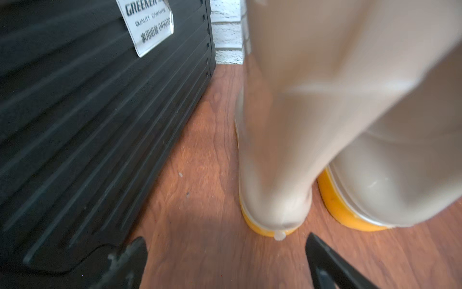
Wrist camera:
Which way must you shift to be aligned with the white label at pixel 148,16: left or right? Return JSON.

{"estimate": "left"}

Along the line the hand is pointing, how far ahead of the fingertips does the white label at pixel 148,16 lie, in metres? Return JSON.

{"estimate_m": 0.101}

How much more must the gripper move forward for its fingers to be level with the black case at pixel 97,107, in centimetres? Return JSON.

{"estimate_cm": 4.0}

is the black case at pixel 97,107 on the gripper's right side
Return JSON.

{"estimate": false}

